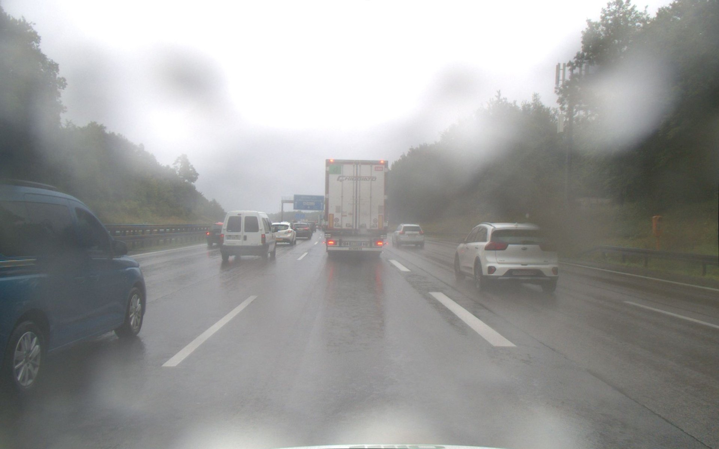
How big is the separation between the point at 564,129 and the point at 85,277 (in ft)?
230

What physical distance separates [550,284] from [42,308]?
985 centimetres

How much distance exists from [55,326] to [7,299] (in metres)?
0.89

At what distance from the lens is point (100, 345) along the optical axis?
7283mm

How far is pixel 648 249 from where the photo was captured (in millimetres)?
28105

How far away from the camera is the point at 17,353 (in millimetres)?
4765

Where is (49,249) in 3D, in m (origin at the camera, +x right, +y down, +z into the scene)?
(-2.90, 0.25, 5.55)

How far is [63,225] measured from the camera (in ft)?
19.5

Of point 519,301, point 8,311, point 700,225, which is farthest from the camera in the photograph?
point 700,225

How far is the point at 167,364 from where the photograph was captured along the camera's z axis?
20.9ft

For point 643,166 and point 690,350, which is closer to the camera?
point 690,350

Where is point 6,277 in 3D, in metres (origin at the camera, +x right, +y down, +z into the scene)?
(-2.82, 0.42, 4.75)

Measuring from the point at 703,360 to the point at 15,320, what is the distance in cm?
697

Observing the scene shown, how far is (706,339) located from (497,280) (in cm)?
489

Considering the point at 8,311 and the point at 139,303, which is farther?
the point at 139,303

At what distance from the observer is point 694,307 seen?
11.7 meters

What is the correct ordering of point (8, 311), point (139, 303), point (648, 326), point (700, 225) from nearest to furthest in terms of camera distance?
1. point (8, 311)
2. point (139, 303)
3. point (648, 326)
4. point (700, 225)

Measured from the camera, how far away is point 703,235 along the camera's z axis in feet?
84.6

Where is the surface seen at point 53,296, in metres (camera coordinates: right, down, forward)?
(-2.89, 0.66, 5.59)

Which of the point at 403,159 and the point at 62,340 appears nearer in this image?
the point at 62,340

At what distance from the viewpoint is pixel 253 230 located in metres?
22.9

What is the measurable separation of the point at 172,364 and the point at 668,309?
356 inches

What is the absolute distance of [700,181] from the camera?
4307 cm
